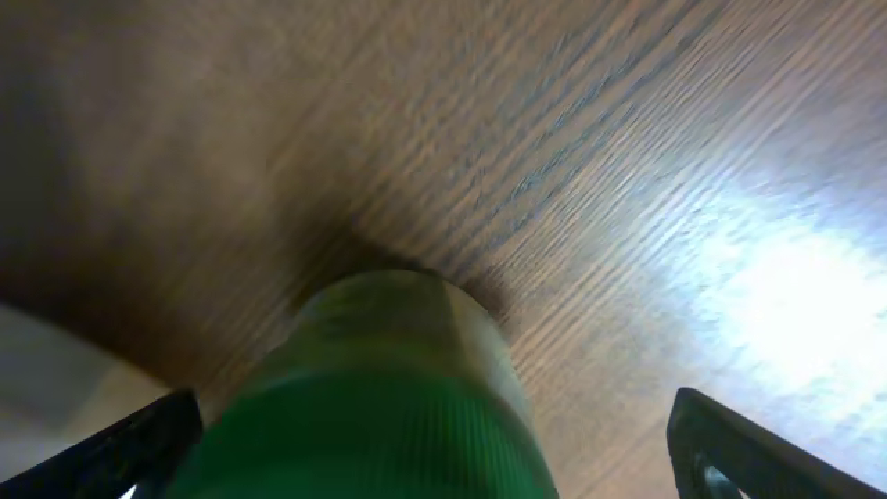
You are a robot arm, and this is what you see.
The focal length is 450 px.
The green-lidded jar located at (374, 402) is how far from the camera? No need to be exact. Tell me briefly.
It's about 6 cm away.

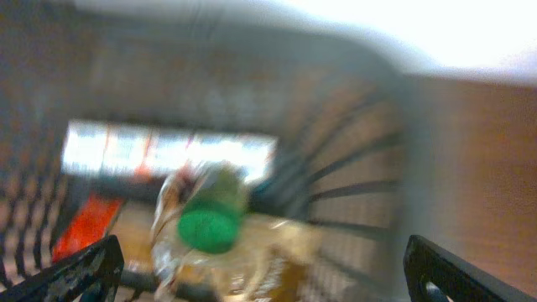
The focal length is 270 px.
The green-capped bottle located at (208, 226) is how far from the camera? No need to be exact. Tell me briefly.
It's about 29 cm away.

